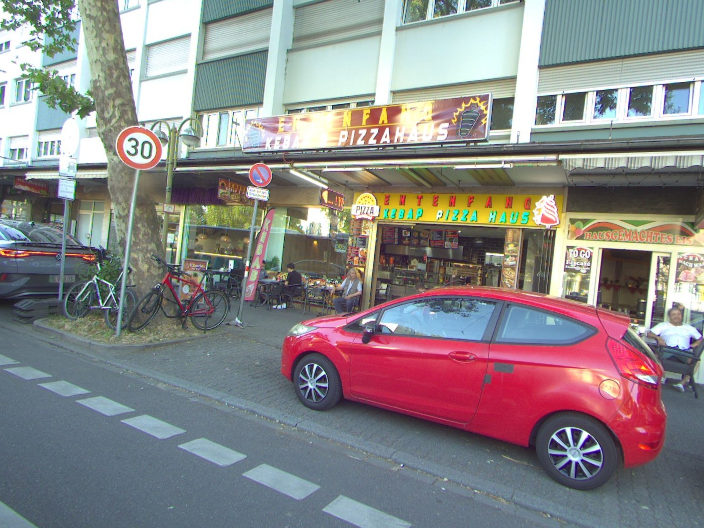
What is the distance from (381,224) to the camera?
10.9m

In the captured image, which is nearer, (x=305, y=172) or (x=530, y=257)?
(x=305, y=172)

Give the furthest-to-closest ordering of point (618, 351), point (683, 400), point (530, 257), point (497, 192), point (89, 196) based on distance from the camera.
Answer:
1. point (89, 196)
2. point (530, 257)
3. point (497, 192)
4. point (683, 400)
5. point (618, 351)

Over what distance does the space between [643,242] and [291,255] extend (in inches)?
357

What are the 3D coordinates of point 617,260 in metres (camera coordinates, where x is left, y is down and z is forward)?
(-7.65, -0.10, 12.30)

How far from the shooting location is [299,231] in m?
13.7

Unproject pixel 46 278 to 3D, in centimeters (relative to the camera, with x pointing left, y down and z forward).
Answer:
(555, 26, 806)

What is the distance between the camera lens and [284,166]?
32.3 ft

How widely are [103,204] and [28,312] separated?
12036 millimetres

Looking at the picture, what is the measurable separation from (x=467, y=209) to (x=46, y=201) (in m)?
19.9

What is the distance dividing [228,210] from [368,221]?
24.5 feet

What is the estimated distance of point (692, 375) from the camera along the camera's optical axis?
6.32 meters

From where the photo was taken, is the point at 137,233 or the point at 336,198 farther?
the point at 336,198

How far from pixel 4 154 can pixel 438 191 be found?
23.2 m

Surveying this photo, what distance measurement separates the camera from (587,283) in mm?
8453

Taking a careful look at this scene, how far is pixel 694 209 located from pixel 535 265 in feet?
16.3

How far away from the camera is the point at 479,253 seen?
15453 millimetres

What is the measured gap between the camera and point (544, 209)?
8.87 m

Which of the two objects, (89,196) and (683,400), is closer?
(683,400)

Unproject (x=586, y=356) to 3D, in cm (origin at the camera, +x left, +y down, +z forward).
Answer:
(-190, 72, 344)

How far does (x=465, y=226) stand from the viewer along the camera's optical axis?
9.77 meters

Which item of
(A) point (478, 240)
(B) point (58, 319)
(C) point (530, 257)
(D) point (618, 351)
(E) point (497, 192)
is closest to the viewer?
(D) point (618, 351)

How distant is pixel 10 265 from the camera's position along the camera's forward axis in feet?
25.2
